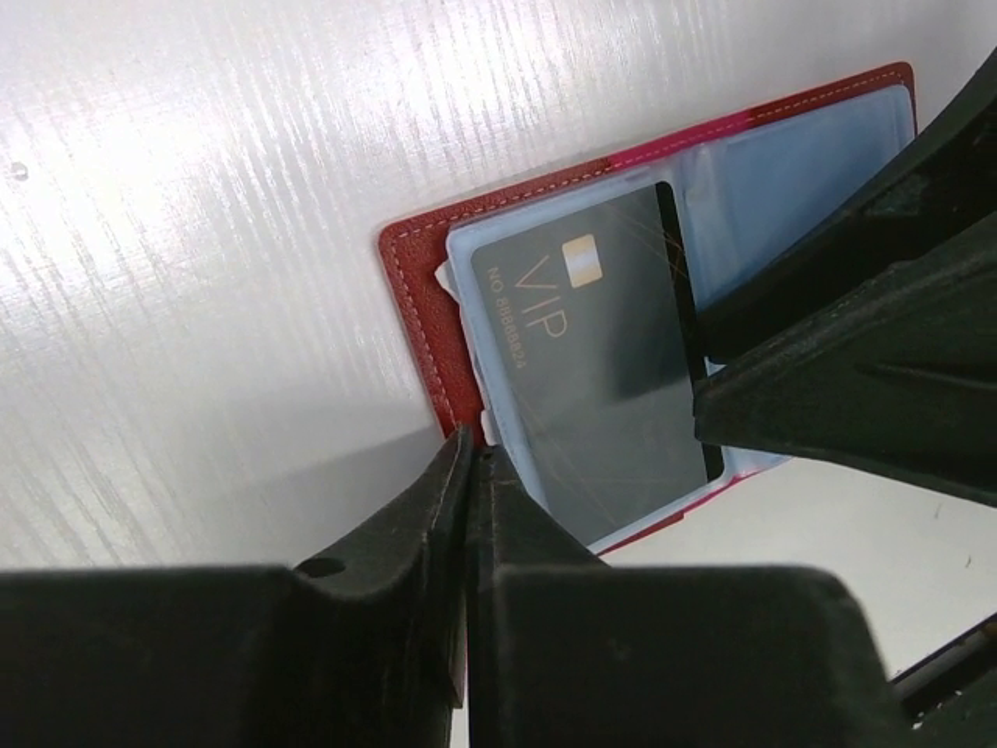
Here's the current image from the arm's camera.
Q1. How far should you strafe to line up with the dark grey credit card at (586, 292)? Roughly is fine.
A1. right 3 centimeters

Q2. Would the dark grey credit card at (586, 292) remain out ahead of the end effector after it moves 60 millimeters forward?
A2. no

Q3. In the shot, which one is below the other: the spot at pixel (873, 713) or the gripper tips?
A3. the spot at pixel (873, 713)

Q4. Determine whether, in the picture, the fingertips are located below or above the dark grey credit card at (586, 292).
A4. below

